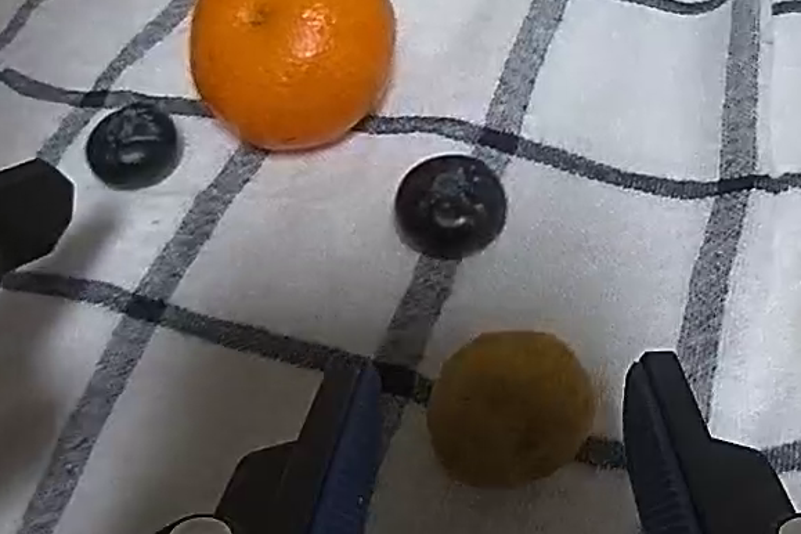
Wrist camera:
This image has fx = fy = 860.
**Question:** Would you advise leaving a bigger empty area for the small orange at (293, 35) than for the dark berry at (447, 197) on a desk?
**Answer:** Yes.

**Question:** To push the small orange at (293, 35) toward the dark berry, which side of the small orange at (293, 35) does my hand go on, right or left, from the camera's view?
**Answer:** Left.

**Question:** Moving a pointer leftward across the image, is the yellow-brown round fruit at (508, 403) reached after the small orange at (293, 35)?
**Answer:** No.

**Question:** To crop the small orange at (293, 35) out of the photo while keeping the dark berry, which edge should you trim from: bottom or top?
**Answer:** Top.

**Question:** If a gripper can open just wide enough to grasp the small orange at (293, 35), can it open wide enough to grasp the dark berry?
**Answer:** Yes.

